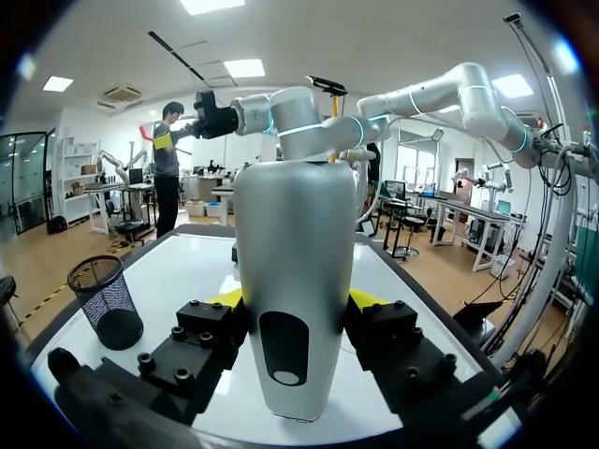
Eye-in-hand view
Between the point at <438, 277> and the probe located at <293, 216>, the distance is 240.7 cm.
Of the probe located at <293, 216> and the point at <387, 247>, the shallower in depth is the probe located at <293, 216>.
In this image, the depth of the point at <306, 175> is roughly 6.7 cm.
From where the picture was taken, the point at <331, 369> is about 9.4 cm away.
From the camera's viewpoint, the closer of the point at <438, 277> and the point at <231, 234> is the point at <231, 234>.
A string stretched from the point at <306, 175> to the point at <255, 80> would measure 395.8 cm.
